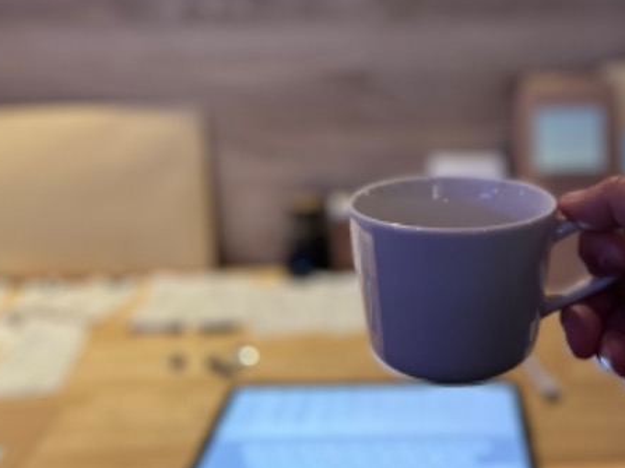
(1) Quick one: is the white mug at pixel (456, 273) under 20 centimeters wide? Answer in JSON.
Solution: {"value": true}
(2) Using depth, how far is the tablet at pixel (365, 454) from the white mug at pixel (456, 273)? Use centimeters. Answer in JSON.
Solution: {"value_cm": 32.2}
